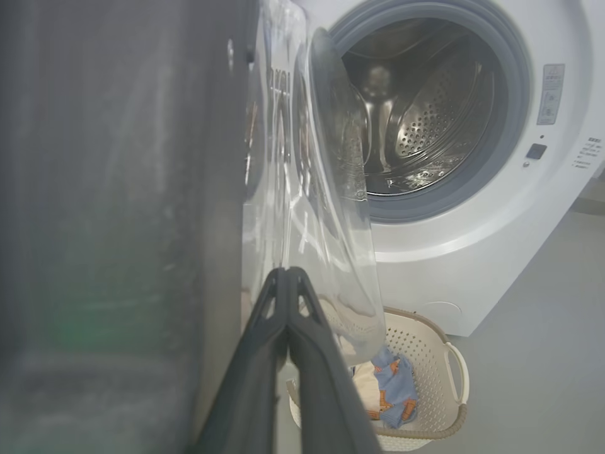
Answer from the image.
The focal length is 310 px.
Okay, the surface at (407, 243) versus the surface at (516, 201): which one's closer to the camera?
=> The surface at (516, 201).
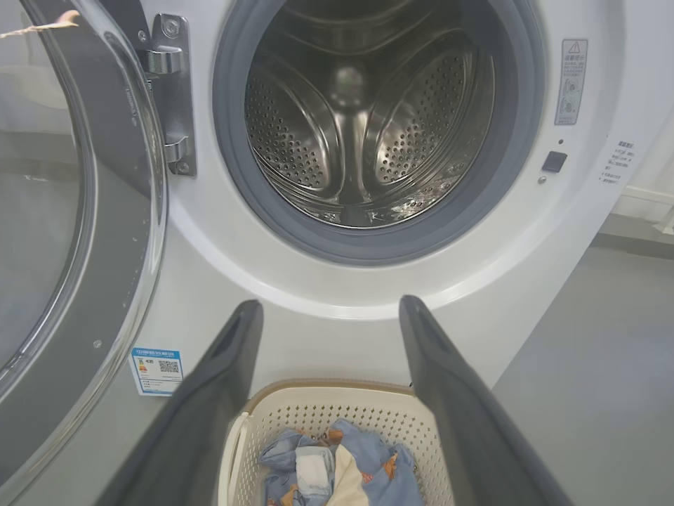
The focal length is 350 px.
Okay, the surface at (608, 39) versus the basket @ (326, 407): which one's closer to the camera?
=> The surface at (608, 39).
